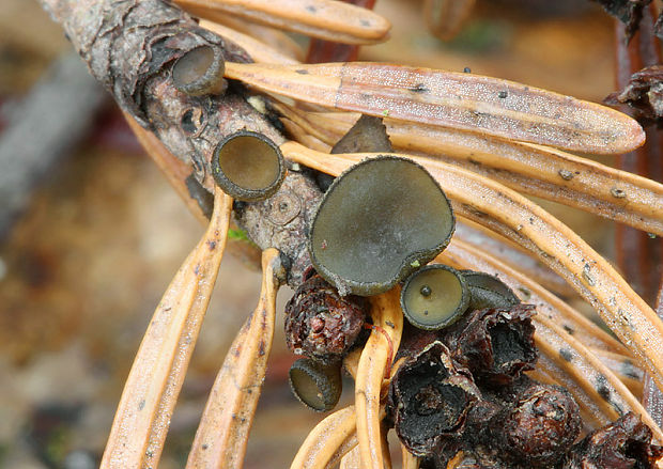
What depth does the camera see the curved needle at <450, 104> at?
Approximately 3.3 cm.
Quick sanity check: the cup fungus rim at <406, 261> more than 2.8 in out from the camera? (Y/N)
N
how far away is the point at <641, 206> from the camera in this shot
Estimated at 3.3 cm.
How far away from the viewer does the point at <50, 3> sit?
Estimated at 4.2 cm.
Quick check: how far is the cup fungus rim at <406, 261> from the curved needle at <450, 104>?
Estimated: 0.6 cm.
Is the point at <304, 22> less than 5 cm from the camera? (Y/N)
Y
